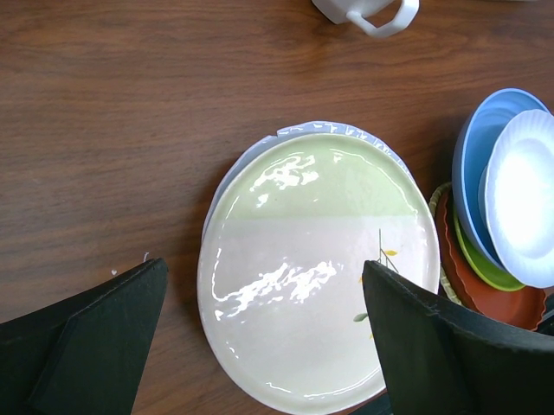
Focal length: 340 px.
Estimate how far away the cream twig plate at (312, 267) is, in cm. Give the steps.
Physical size: about 21.7 cm
Edge pixels: (245, 392), (380, 141)
Size in pixels = sqrt((380 - 245)^2 + (392 - 141)^2) = 285 px
Distance = focal length * physical size / size in pixels = 340 * 21.7 / 285 = 25.9 cm
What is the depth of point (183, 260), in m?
0.264
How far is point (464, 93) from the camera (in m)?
0.417
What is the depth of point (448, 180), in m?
0.398
